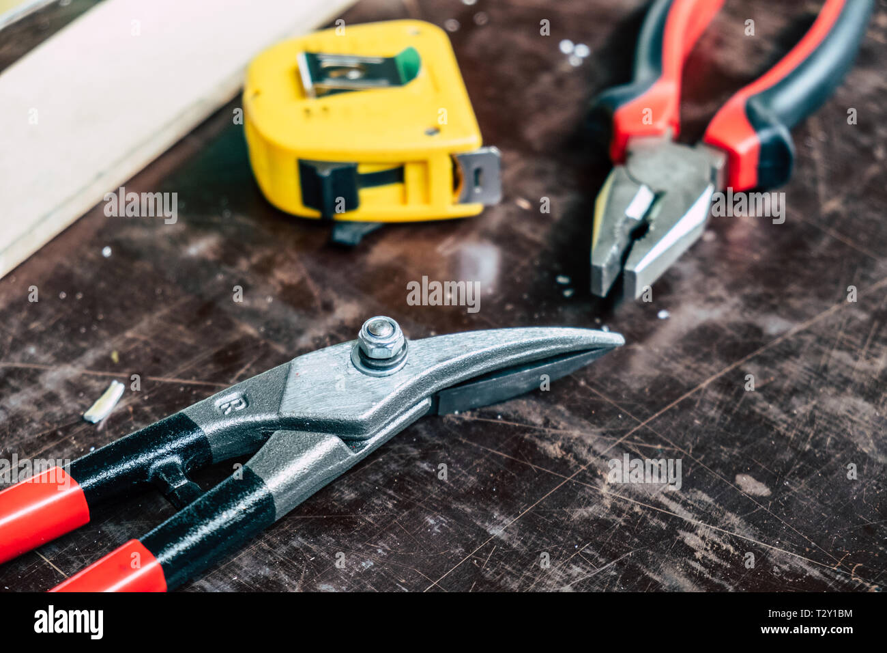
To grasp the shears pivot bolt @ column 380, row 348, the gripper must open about 1.4cm.
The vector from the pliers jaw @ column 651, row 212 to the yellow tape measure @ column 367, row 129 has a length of 7.8cm.
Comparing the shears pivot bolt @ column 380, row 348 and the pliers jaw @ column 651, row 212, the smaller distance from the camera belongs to the shears pivot bolt.
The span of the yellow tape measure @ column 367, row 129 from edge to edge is 6.1cm.
